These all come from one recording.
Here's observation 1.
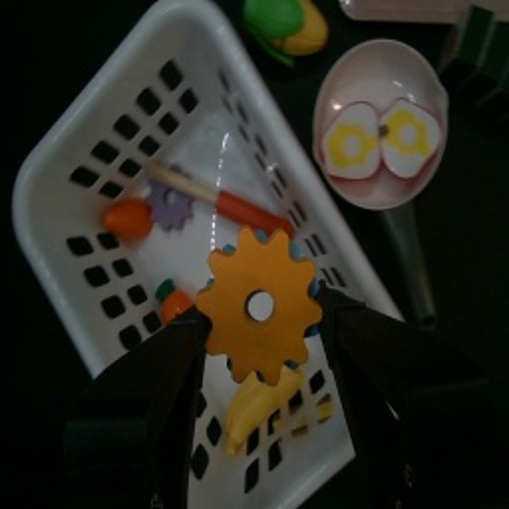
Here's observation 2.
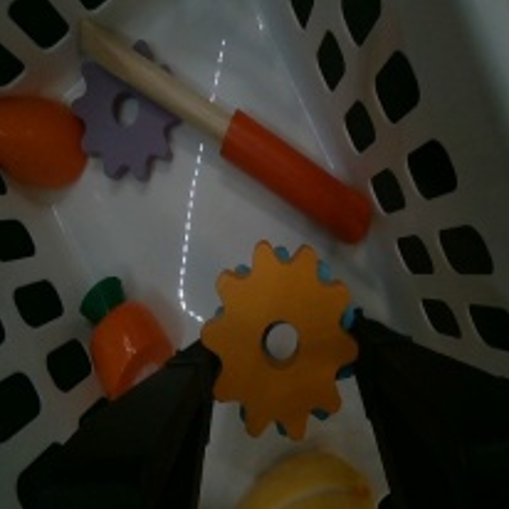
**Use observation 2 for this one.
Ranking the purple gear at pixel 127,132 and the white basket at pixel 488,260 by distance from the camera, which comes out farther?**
The purple gear.

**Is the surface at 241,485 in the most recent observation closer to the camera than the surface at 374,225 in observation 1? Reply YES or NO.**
YES.

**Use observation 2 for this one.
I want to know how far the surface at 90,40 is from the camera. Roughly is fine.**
200 millimeters.

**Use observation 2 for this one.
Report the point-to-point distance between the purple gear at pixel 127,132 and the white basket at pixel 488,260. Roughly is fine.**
178 millimeters.

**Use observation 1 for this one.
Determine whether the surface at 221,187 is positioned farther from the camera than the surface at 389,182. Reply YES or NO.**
YES.

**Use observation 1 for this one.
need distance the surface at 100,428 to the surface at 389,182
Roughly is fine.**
278 millimeters.

